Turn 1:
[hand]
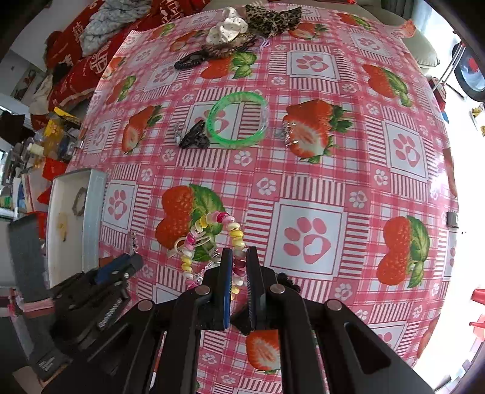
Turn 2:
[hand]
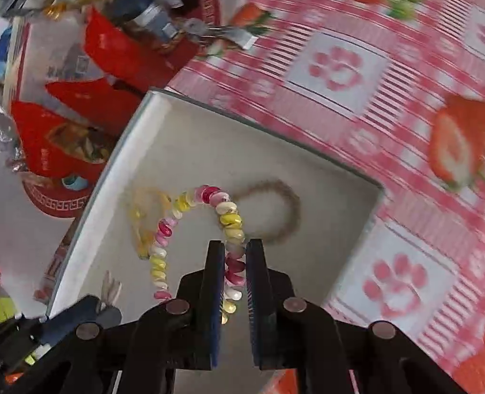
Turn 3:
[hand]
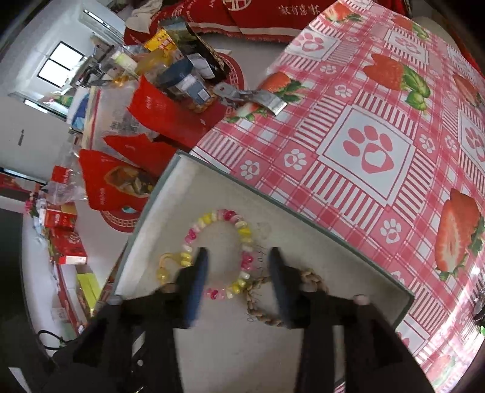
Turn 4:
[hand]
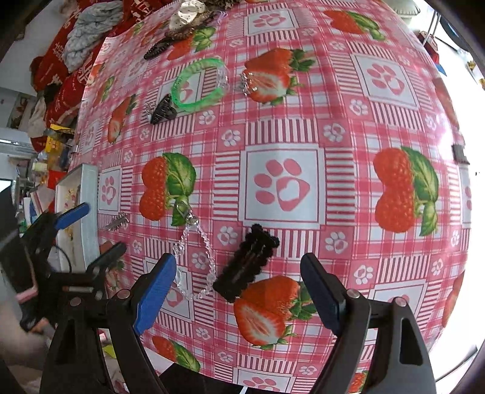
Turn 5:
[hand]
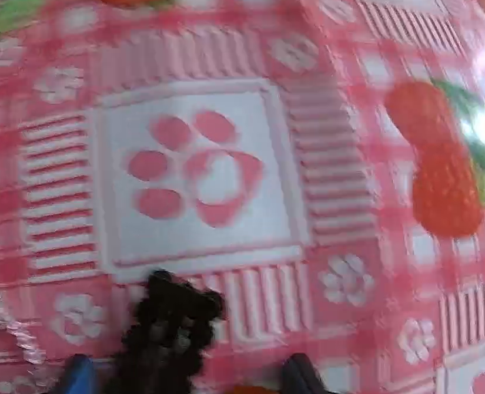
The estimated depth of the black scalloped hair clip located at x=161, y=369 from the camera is 10.5 centimetres.
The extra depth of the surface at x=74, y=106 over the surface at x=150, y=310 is 2.2 centimetres.
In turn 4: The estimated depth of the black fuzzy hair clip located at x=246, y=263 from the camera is 15.9 centimetres.
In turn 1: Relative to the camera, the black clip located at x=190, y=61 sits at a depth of 23.9 centimetres.
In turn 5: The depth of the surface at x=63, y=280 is 11.4 centimetres.
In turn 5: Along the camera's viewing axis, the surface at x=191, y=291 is 10.7 centimetres out.
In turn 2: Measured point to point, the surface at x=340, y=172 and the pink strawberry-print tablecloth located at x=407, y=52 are 13.0 centimetres apart.
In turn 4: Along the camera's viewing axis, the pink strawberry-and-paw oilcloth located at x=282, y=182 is 15.6 centimetres out.
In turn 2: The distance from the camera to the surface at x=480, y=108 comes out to 17.0 centimetres.
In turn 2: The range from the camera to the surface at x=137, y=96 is 42.8 centimetres.
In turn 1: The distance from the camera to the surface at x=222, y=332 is 17.6 centimetres.
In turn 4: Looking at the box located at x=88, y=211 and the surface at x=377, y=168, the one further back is the box located at x=88, y=211.
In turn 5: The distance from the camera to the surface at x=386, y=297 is 12.9 centimetres.
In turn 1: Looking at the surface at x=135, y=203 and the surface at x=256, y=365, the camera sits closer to the surface at x=256, y=365.
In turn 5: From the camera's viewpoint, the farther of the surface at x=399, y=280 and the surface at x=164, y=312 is the surface at x=399, y=280.
